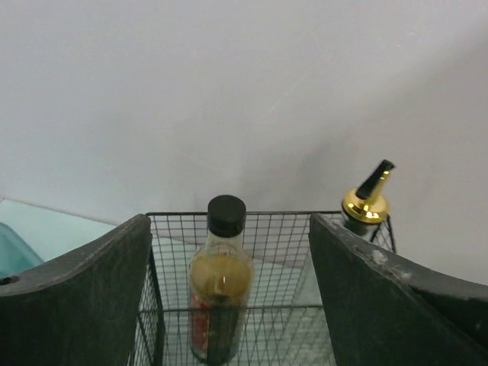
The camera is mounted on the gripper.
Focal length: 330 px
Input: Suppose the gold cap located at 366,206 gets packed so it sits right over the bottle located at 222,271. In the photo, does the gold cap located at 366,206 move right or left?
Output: left
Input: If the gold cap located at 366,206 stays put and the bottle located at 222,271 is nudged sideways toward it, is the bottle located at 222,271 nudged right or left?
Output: right
